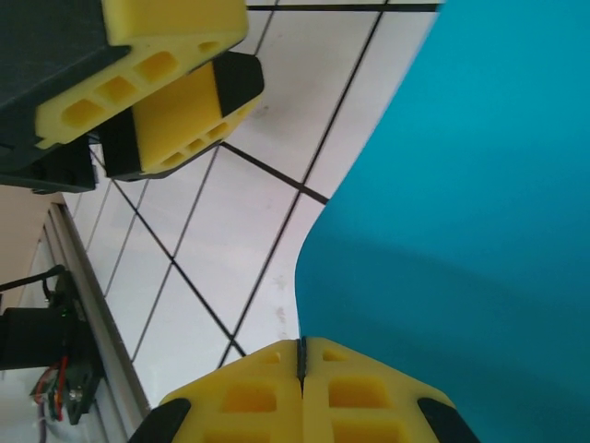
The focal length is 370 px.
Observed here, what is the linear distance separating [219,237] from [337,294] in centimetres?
11.1

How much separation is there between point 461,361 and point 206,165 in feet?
0.718

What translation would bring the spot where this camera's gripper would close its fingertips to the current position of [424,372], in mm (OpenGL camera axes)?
(45, -19, -39)

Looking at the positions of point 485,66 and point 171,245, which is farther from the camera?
point 171,245

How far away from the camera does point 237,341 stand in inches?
8.47

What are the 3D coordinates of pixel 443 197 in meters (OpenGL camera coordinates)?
(0.058, 0.011, -0.140)

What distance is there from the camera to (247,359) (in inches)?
3.08

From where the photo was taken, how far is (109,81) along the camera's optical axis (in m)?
0.094

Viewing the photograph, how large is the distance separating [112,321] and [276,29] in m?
0.299

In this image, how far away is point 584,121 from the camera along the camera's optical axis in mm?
113

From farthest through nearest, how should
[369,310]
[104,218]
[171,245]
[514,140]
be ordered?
[104,218] → [171,245] → [369,310] → [514,140]

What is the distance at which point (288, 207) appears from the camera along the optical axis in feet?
0.676

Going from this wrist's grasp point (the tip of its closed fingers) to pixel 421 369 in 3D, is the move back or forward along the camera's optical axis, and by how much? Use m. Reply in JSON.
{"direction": "forward", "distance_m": 0.040}

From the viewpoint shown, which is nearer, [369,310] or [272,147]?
[369,310]

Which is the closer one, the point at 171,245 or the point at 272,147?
the point at 272,147

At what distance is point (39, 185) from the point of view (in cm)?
12.3

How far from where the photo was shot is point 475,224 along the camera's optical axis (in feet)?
0.426

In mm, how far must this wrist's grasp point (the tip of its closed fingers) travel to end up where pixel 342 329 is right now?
69

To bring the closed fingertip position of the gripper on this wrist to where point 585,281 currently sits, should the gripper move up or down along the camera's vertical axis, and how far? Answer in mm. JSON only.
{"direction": "up", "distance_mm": 18}

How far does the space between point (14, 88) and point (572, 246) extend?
0.151 metres

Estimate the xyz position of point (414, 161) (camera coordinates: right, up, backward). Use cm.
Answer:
(5.0, 2.7, -15.3)

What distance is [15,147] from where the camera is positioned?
0.299ft

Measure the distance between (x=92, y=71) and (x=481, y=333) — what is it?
0.136 meters

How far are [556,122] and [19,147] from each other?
159mm

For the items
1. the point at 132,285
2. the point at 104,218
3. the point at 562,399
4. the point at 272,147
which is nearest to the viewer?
the point at 562,399

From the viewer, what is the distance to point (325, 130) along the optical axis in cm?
19.6

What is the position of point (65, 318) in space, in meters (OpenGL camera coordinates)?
(-0.249, -0.102, -0.393)
